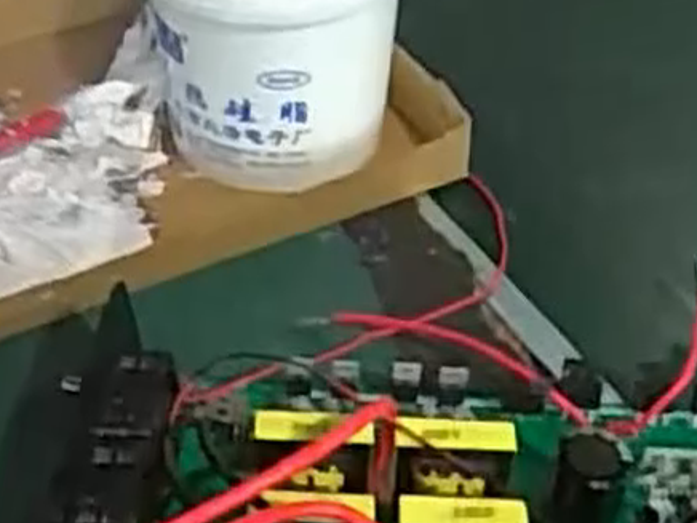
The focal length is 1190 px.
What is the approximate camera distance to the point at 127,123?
590 mm

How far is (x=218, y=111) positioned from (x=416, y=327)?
13.9cm

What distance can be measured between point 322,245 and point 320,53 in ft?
0.299

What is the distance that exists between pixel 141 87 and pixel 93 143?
37 millimetres

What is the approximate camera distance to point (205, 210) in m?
0.557

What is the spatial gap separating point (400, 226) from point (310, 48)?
0.335 feet

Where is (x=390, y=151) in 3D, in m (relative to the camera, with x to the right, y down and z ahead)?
(0.019, -0.050, 0.542)

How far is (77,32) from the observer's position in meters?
0.659

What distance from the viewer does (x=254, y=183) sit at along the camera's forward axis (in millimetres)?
562

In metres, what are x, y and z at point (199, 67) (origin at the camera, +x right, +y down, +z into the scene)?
(-0.067, -0.087, 0.528)

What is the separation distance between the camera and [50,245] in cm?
52.3

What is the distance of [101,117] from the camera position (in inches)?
23.14

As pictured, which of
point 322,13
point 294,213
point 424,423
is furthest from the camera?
point 294,213

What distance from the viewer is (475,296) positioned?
51.0 centimetres

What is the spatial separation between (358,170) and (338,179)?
1.1 centimetres

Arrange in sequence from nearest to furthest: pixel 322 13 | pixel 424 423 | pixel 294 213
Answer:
pixel 424 423
pixel 322 13
pixel 294 213

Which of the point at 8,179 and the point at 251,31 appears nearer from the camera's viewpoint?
the point at 251,31

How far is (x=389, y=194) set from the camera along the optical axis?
0.560m

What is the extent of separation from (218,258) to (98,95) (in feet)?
0.368

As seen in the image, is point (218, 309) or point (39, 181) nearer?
point (218, 309)

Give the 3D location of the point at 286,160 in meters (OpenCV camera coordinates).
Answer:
(-0.029, -0.047, 0.552)

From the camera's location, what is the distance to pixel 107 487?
0.395 meters

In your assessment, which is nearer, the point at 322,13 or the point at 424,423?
the point at 424,423
